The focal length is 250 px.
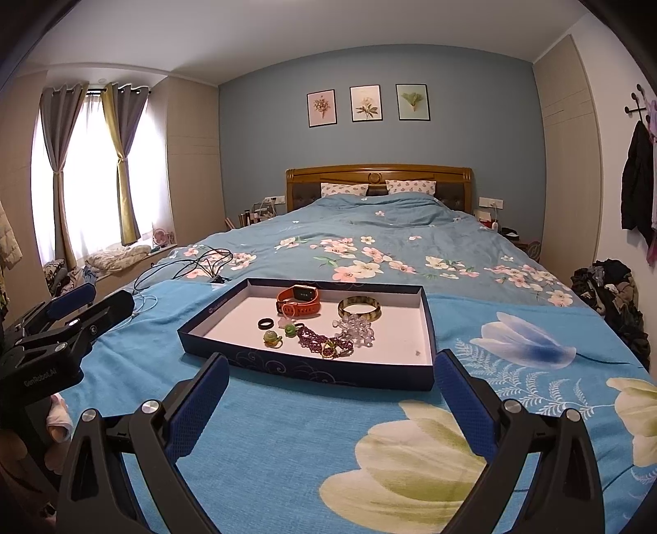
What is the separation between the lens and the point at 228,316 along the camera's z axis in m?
0.37

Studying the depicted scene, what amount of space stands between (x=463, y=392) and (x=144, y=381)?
31.2 cm

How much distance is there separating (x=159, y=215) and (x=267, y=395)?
9.066ft

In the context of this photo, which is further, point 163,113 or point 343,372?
point 163,113

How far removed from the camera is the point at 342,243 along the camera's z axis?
0.92 m

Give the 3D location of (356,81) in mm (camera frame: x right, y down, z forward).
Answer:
(255, -1982, 1860)

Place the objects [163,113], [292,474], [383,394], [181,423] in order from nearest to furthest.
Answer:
[181,423] < [292,474] < [383,394] < [163,113]

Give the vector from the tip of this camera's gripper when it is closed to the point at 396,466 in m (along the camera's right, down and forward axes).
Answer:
(0.047, 0.096, 0.016)

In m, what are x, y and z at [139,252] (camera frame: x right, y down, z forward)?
(-1.752, -0.297, 1.828)

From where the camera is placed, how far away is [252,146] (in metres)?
2.45

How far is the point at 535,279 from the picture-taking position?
0.64 m

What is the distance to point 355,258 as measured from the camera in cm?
74.5

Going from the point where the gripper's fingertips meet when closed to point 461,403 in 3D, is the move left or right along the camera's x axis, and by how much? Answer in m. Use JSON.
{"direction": "right", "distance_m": 0.048}

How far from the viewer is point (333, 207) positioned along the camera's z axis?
6.547 ft

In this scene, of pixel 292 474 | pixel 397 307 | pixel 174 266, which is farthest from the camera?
pixel 174 266

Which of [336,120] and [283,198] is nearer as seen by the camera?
[336,120]

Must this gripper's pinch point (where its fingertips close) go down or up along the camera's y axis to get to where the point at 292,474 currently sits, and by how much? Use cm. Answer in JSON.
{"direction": "down", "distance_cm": 10.2}

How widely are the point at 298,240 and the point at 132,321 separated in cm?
74.1

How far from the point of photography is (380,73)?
175.9 cm

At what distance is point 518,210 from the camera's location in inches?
73.32

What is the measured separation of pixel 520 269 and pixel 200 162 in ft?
9.84

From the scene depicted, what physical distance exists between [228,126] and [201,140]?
397 mm

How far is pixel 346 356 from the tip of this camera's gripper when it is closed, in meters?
0.15

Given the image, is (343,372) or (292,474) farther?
(343,372)

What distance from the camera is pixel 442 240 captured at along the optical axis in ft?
3.64

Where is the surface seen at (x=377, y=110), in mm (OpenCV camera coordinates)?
(445, -1641, 1943)

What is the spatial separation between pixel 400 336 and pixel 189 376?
0.847 feet
